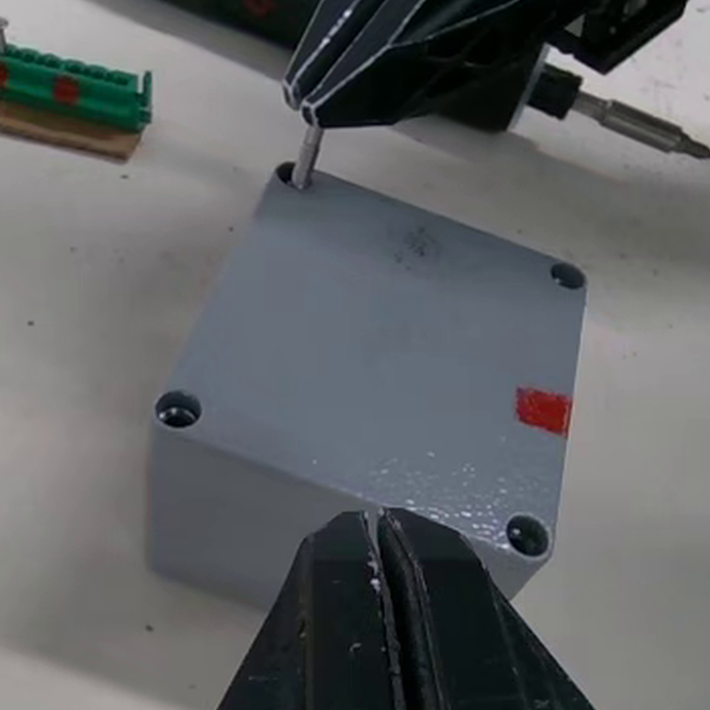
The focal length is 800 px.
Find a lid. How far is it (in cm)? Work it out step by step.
Location: (399, 373)
Edge pixels: (217, 291), (570, 420)
Span in pixels = √((570 - 217)² + (420 - 291)²) = 376 px
Real span ≈ 6.9 cm
Depth = focal length × real span / span in pixels = 800 × 6.9 / 376 = 14.7 cm
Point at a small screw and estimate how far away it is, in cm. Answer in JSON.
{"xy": [308, 152], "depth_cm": 15.7}
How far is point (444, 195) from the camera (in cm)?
25.4
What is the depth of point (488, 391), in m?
0.14
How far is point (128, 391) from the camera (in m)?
0.19
